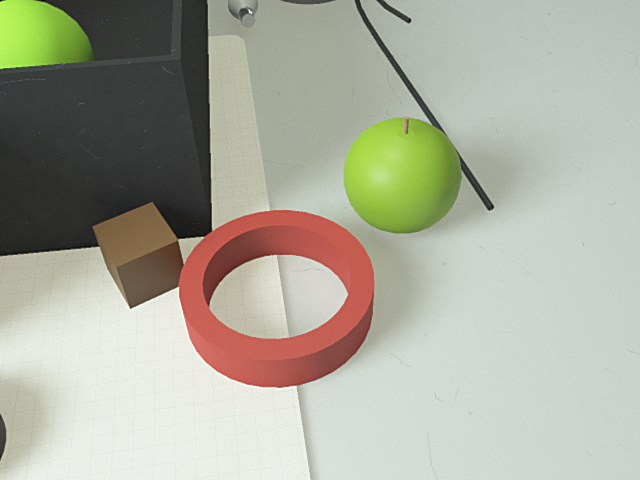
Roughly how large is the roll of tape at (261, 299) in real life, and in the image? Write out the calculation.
Physical size ≈ 9.7 cm
Edge pixels: (179, 299), (373, 299)
Size in the image = 373 - 179 = 194 px
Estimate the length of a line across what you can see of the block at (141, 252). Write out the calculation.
Physical size ≈ 4.7 cm
Edge pixels: (124, 214), (161, 294)
Size in the image = sqrt((161 - 124)^2 + (294 - 214)^2) = 88 px
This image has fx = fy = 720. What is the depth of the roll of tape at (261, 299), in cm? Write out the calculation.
Distance = focal length * physical size / size in the image = 720 * 9.7 / 194 = 36.0 cm
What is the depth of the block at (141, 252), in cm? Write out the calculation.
Distance = focal length * physical size / size in the image = 720 * 4.7 / 88 = 38.5 cm
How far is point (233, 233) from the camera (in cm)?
39.4
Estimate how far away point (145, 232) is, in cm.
38.2
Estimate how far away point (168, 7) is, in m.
0.605
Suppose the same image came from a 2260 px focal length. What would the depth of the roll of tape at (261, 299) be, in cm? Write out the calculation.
Distance = focal length * physical size / size in the image = 2260 * 9.7 / 194 = 113.0 cm
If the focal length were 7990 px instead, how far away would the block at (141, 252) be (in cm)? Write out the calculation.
Distance = focal length * physical size / size in the image = 7990 * 4.7 / 88 = 426.7 cm
